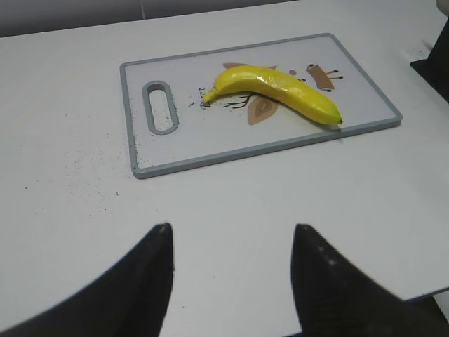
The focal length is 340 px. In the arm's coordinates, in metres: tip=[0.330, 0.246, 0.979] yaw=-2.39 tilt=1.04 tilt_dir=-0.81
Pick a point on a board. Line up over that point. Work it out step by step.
Board: at (231, 150)
Spot straight below the gripper: below the image
Gap right in the image ≈ 0.001 m
Gap up in the image ≈ 0.231 m
Image right, in the arm's axes = (cos(yaw), sin(yaw)) = (cos(-2.39), sin(-2.39)) = (-0.731, -0.683)
Image up, in the arm's axes = (-sin(yaw), cos(yaw)) = (0.683, -0.731)
Move = gap right × image right + gap up × image up = 0.001 × (-0.731, -0.683) + 0.231 × (0.683, -0.731) = (0.157, -0.170) m
New position = tip + move = (0.330, 0.246) + (0.157, -0.170) = (0.487, 0.076) m
Length of the move = √(0.157² + (-0.170)²) = 0.231 m
Lined up to begin with (within 0.02 m)? 0.231 ≥ 0.02, so no
